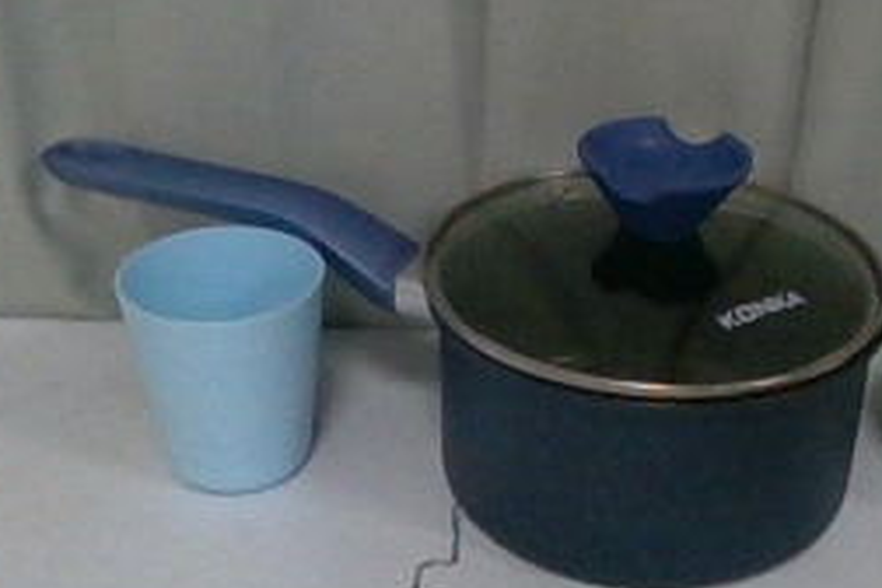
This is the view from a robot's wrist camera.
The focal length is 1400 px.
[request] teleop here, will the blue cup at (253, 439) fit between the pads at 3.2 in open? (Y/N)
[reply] Y
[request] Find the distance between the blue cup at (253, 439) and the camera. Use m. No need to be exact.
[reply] 0.53 m
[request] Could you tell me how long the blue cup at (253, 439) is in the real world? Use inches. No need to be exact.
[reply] 4 in
